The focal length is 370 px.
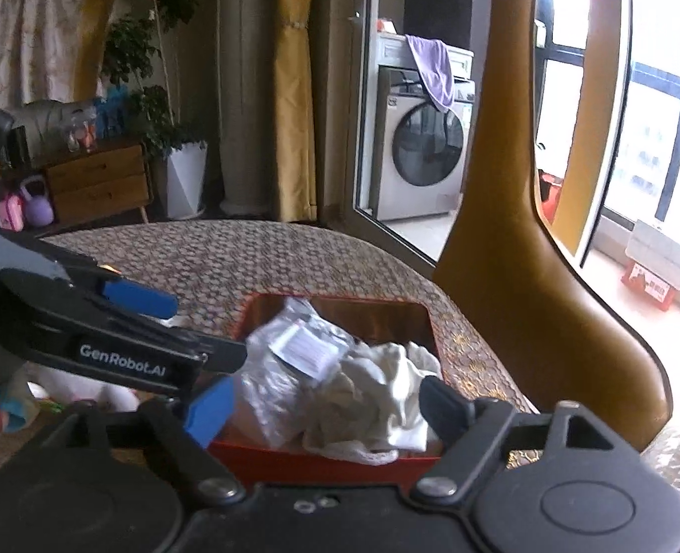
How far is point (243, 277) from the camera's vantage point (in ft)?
1.632

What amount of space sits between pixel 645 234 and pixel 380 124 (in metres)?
1.487

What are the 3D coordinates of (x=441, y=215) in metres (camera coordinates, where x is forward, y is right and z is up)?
(2.126, 0.605, 0.365)

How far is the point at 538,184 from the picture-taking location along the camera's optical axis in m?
0.661

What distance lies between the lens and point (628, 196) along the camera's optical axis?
1.701 metres

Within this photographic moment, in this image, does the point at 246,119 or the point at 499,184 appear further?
the point at 246,119

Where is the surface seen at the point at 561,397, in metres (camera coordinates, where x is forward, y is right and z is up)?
(0.529, 0.383, -0.202)

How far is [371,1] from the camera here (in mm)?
1225

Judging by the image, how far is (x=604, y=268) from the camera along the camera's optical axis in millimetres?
1721

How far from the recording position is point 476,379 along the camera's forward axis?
1.156 ft

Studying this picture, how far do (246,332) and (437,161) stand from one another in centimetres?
181.5

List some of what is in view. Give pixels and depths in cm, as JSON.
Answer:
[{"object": "white cloth", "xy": [377, 403], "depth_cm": 22.0}, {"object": "tray", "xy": [312, 471], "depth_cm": 21.5}, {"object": "packet", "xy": [297, 353], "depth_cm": 27.6}]

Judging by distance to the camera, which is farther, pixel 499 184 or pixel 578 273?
pixel 499 184

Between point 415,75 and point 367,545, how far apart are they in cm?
187.0

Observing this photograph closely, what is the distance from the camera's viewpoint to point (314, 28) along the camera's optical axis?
1.363 m

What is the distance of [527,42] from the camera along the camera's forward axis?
0.531 m

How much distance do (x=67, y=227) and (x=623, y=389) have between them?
82.97 inches

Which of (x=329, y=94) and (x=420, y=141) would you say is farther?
(x=420, y=141)
